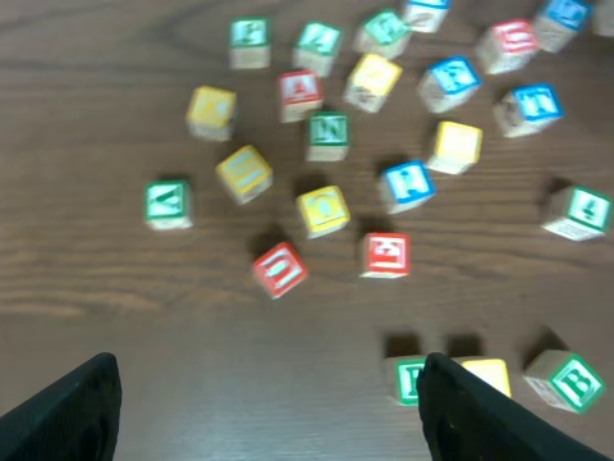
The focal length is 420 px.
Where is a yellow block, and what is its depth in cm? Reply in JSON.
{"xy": [210, 110], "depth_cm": 33.3}
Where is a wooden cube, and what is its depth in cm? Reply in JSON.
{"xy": [560, 377], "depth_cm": 28.6}
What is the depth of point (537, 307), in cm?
32.7
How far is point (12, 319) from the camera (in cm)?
32.6
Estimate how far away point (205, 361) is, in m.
0.319
